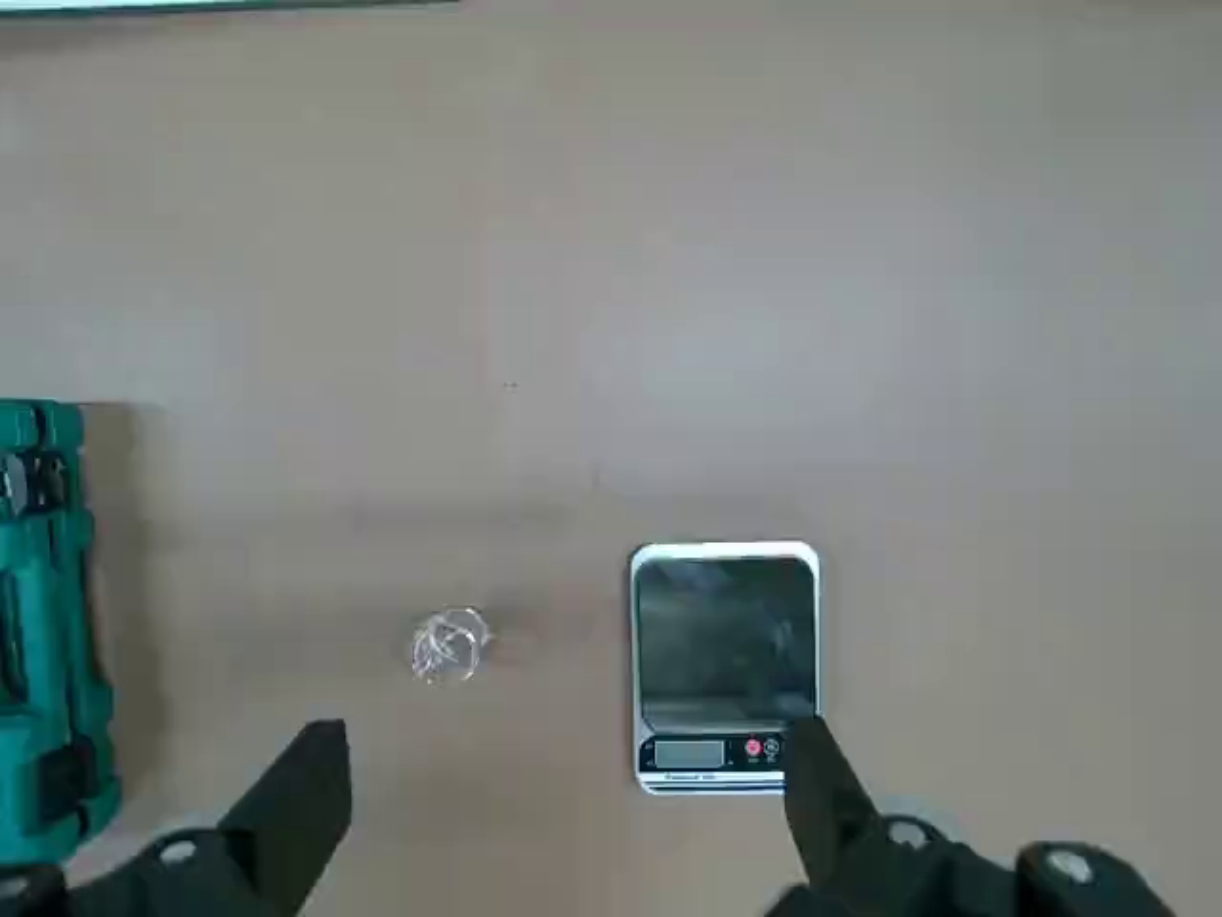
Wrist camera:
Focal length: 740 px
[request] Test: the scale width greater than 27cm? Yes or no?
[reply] no
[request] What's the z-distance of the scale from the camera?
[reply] approx. 57.0cm
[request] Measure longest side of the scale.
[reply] approx. 20.3cm
